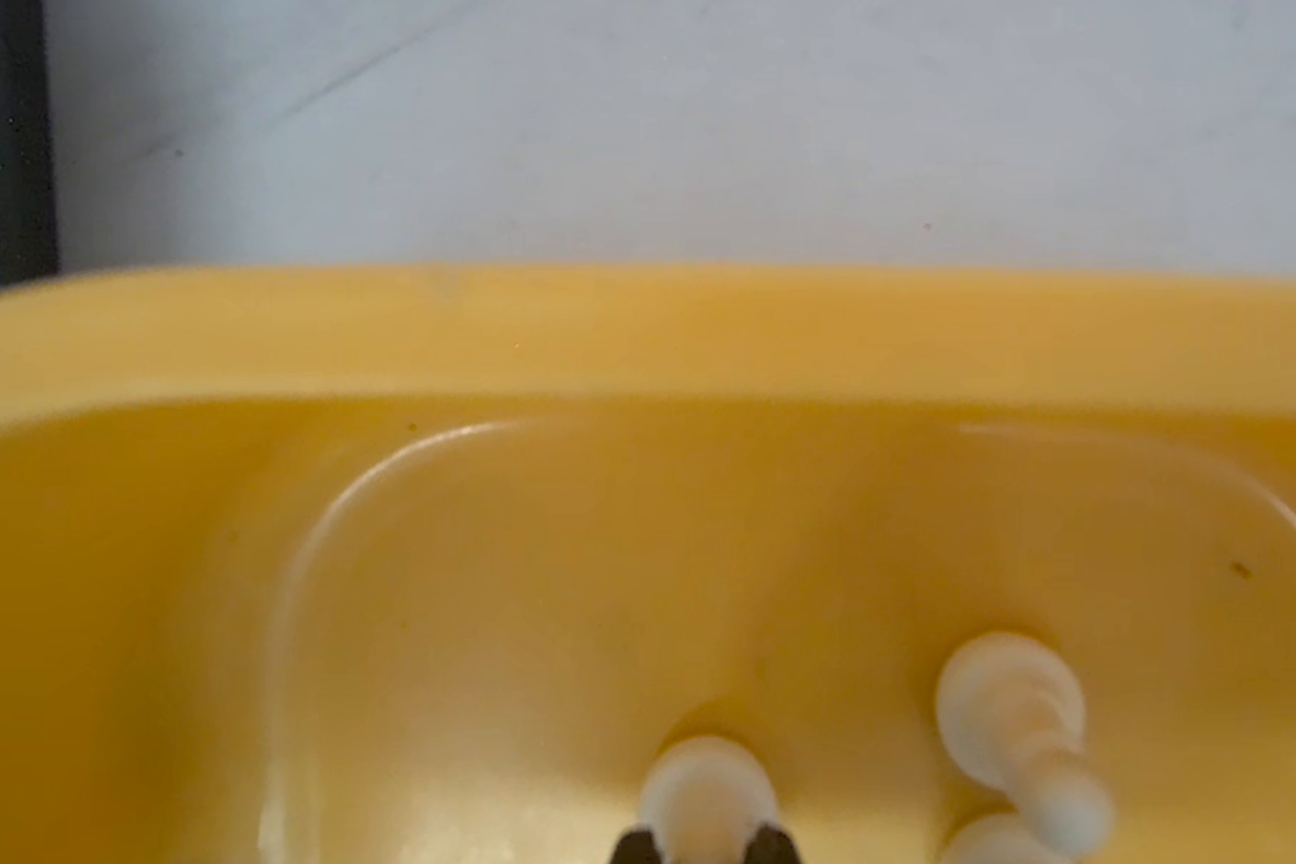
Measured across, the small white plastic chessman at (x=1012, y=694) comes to 1.4 centimetres.
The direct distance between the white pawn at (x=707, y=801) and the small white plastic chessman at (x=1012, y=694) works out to 3.5 centimetres.
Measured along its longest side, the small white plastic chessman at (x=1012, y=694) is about 2.2 centimetres.
